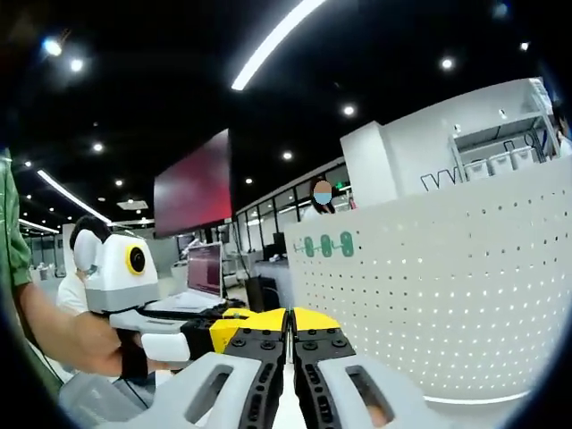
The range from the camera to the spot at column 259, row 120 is 2.61 m.
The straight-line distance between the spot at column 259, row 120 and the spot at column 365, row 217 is 2.87 m.
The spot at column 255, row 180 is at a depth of 4.86 m.
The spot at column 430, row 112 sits 1.77 m from the camera.
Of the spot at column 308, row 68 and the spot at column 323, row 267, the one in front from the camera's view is the spot at column 323, row 267.
